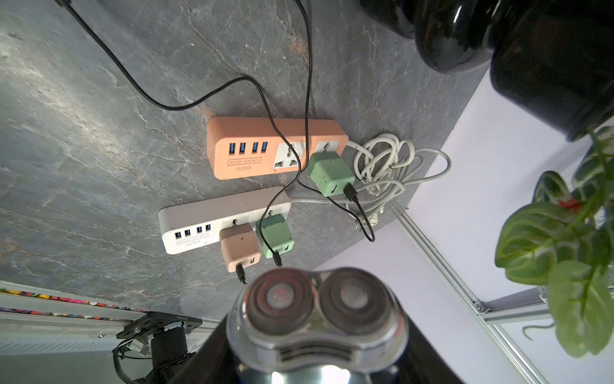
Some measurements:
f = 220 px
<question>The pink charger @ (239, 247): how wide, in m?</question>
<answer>Around 0.043 metres</answer>
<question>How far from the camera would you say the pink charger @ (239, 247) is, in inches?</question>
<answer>Around 10.4 inches</answer>
